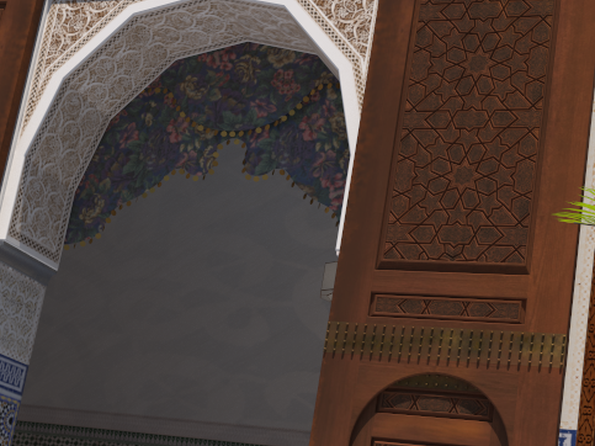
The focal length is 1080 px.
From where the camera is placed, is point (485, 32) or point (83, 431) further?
point (83, 431)

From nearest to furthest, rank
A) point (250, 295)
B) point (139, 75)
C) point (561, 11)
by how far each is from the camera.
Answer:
1. point (561, 11)
2. point (139, 75)
3. point (250, 295)

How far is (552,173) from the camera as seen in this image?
99.0 inches

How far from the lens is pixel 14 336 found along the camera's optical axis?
3220mm

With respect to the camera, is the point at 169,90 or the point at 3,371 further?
the point at 169,90

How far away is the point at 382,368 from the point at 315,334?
274cm

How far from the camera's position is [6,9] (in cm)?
335

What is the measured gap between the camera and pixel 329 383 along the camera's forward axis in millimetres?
2527

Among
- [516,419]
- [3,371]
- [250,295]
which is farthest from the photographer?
[250,295]

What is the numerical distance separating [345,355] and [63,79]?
1297 mm

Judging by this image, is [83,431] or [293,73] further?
[83,431]

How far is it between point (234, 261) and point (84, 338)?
35.9 inches

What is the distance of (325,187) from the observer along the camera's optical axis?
3.13 meters

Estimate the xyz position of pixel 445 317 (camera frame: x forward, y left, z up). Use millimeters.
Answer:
(2485, -343, -219)

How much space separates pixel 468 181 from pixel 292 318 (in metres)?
2.81

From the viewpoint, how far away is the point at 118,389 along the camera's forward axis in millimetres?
5524

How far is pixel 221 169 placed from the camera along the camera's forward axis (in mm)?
5785

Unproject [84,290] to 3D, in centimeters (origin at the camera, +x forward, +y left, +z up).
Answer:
(583, 113, -36)

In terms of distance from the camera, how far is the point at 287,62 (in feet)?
10.9

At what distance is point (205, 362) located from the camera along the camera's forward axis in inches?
212

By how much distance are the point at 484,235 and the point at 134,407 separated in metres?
3.32

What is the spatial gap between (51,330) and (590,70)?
393 cm

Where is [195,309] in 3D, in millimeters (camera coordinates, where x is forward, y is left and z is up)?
(5528, 520, -447)
